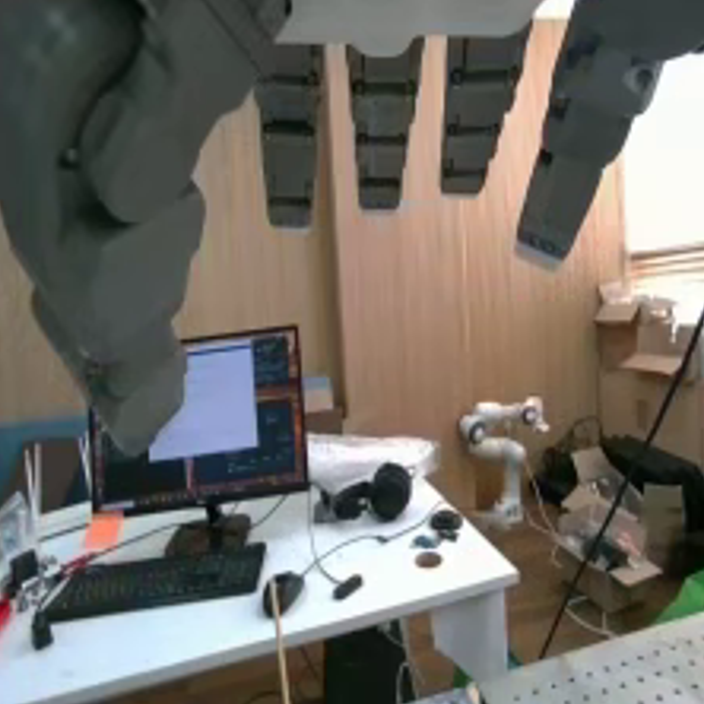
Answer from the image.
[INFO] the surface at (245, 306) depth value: 2.70 m.
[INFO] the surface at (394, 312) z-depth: 2.62 m.
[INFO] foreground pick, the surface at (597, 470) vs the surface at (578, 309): The surface at (597, 470).
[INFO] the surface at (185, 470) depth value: 1.10 m.
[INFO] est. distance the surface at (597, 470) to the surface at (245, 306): 2.21 m.
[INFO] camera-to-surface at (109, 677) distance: 0.72 m.
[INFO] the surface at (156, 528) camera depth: 1.21 m.
